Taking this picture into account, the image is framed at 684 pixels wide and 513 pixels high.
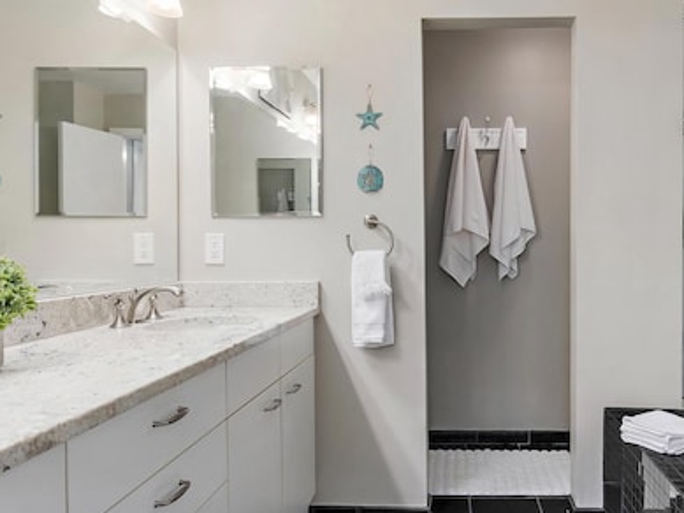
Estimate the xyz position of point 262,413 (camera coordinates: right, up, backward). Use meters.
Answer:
(-0.23, -0.48, -1.72)

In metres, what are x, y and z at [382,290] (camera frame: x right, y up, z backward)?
(0.17, -0.14, -2.24)

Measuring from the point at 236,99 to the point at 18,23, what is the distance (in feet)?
2.86

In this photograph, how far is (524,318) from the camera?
3.08 metres

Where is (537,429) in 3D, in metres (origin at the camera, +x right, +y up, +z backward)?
(1.12, -1.00, -3.04)

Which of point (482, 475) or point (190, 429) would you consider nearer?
point (190, 429)

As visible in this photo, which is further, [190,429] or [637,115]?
[637,115]

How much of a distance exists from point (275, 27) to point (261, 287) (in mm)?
1086

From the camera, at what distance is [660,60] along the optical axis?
2.17 metres

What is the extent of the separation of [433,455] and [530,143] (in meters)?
1.84

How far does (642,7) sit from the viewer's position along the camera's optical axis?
2197 millimetres

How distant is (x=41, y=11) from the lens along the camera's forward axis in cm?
183

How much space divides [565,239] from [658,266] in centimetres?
90

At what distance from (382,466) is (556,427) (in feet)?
4.15

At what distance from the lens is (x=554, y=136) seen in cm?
306

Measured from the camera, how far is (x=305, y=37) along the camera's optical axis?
7.99 ft

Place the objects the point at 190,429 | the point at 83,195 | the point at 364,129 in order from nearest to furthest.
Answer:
the point at 190,429, the point at 83,195, the point at 364,129

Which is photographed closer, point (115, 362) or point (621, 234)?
point (115, 362)

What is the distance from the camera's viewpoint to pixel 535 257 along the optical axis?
10.1ft

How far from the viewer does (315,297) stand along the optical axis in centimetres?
238

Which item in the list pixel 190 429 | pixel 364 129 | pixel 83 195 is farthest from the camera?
pixel 364 129

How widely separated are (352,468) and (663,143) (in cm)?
188

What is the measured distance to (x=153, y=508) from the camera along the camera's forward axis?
3.56ft
